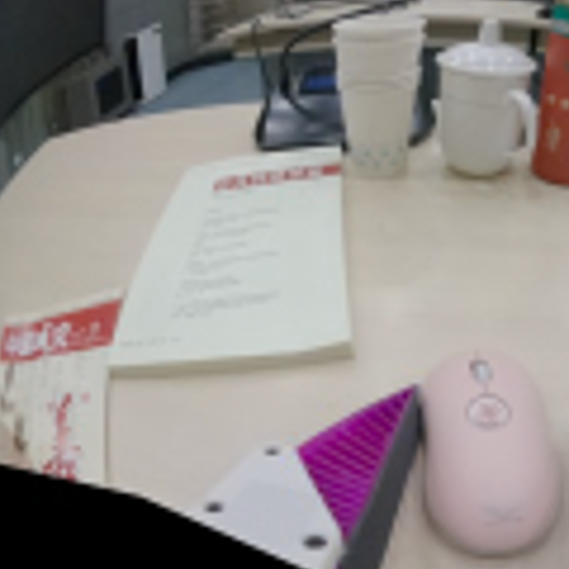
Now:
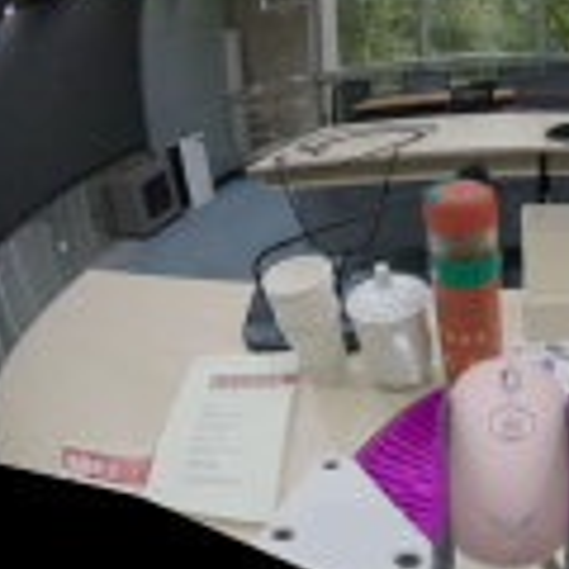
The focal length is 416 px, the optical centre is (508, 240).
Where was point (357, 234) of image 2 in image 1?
hidden
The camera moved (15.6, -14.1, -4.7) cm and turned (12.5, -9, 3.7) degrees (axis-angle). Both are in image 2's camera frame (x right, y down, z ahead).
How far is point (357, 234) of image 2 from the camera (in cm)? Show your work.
Match in image 1: hidden, so can't triangulate
Depth ≈ 185.1 cm
